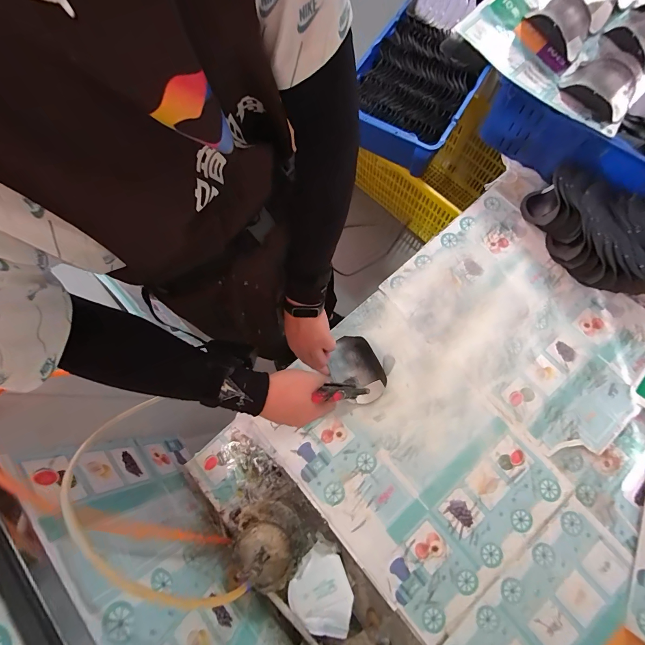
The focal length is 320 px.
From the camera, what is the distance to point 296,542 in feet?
1.669

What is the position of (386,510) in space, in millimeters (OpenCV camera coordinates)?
(120, 356, 599)

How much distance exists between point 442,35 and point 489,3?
69.4 centimetres

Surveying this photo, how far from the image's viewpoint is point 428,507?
599 mm

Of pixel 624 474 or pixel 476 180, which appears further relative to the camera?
pixel 476 180

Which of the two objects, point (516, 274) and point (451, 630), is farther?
point (516, 274)

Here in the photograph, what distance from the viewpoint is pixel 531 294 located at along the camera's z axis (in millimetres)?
709

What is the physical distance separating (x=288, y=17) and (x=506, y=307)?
2.168 ft

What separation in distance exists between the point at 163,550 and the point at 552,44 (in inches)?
46.96

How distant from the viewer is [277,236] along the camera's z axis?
17.16 inches

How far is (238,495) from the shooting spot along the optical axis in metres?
0.614

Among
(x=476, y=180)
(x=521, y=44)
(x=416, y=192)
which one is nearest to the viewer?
(x=521, y=44)

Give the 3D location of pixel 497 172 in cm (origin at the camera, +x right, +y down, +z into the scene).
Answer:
(81.4, -69.9, 147.0)

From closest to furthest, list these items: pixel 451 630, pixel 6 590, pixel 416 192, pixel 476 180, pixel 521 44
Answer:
pixel 6 590 → pixel 451 630 → pixel 521 44 → pixel 416 192 → pixel 476 180

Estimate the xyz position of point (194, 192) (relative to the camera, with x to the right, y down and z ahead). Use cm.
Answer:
(-11.9, -12.1, 29.5)

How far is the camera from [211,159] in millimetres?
316

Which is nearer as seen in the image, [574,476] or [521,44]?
[574,476]

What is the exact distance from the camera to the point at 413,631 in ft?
1.813

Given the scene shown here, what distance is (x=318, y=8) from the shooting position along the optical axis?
0.251 m

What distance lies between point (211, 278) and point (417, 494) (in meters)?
0.540

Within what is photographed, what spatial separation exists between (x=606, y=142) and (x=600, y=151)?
0.068 feet

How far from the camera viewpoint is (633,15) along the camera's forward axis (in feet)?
2.328

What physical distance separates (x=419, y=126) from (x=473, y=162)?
54.7 cm
